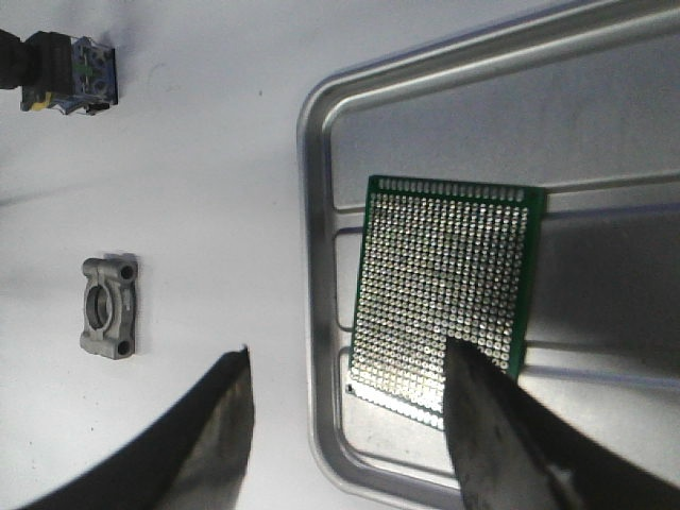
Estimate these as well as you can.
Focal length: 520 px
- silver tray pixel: (319, 319)
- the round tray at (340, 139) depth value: not in the image
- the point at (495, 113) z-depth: 6 inches
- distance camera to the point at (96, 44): 12 inches
